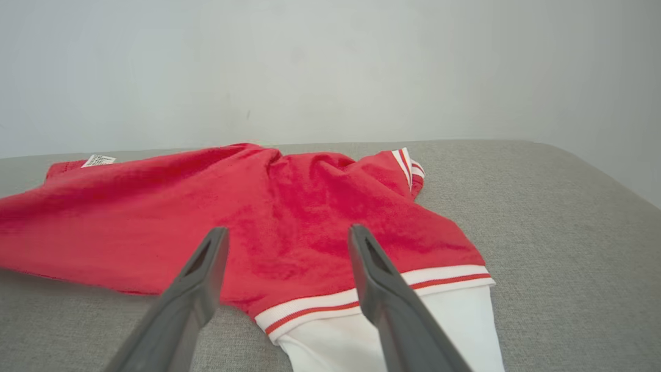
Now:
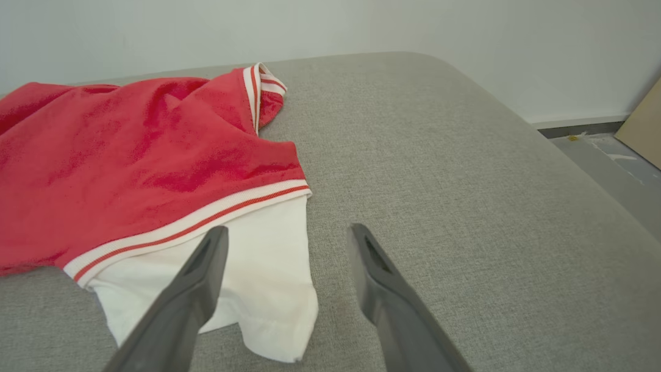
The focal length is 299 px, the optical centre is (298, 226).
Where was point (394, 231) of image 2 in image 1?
[578, 342]
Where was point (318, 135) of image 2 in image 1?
[465, 221]
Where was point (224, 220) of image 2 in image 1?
hidden
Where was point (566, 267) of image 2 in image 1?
out of view
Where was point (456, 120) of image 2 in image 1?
[613, 219]
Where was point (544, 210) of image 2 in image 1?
out of view
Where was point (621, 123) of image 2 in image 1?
out of view
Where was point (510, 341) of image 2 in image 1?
out of view
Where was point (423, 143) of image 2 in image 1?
[584, 241]
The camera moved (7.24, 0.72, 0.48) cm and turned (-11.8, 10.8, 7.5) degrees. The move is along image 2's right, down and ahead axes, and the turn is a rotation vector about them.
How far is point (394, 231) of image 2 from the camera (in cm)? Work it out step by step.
Same point in image 1: (578, 342)
Lens distortion: too large to triangulate
Estimated depth ≈ 20.5 cm
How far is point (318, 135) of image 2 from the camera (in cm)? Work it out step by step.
Same point in image 1: (465, 221)
Lens distortion: small
Without the rotation = (465, 221) rotated by (11.8, -10.8, -7.5) degrees = (395, 144)
Parallax in x = 395 - 318 = 77 px
Pixels from centre = 395 - 298 = 97 px
Depth = (focal length * move right - pixels from centre * move ahead) / parallax = (299 * 7.24 - 97 * 0.48) / 77 = (2164.76 - 46.56) / 77 = 2118.2 / 77 = 27.5 cm
